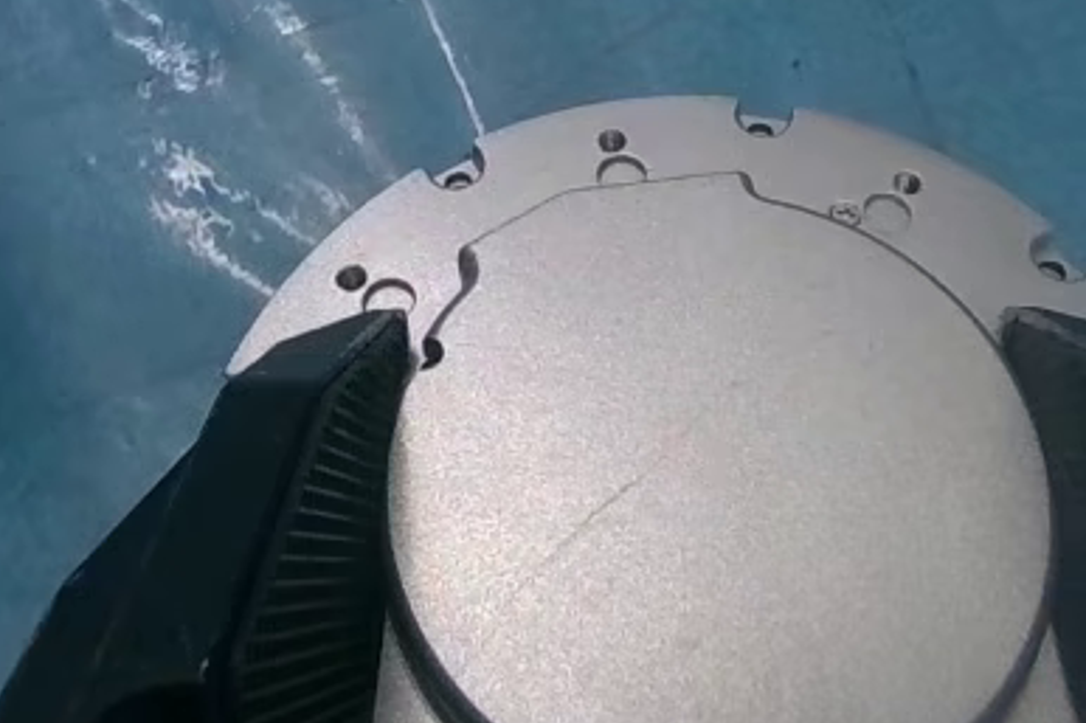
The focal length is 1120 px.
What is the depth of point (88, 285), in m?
0.141
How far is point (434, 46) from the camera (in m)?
0.164
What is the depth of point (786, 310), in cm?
10.1
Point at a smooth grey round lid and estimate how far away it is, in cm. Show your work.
Location: (718, 485)
Endpoints: (408, 402), (1032, 646)
Size in pixels = √((1032 − 408)² + (646 − 402)²) = 670 px
Actual size ≈ 5.3 cm
Depth = focal length × actual size ÷ size in pixels = 1120 × 5.3 ÷ 670 = 8.9 cm
